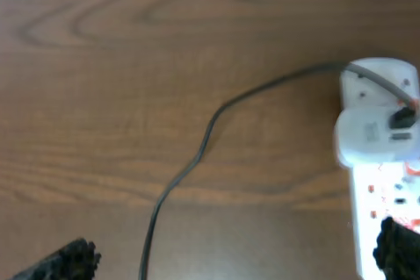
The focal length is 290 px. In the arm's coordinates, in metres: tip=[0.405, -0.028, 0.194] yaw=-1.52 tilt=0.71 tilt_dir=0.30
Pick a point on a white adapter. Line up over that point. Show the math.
White adapter: pixel (380, 134)
Going straight down, the gripper lands at: (266, 234)
Gap right in the picture ~ 0.097 m
Gap up in the picture ~ 0.079 m
Picture right, in the arm's axes = (cos(yaw), sin(yaw)) = (cos(-1.52), sin(-1.52)) = (0.051, -0.999)
Picture up, in the arm's axes = (-sin(yaw), cos(yaw)) = (0.999, 0.051)
Move = gap right * picture right + gap up * picture up = 0.097 * (0.051, -0.999) + 0.079 * (0.999, 0.051) = (0.084, -0.093) m
Goal = tip + move = (0.405, -0.028) + (0.084, -0.093) = (0.489, -0.121) m
Distance to move = sqrt(0.084**2 + (-0.093)**2) = 0.125 m
Already lined up (within 0.02 m)? 0.125 >= 0.02, so no
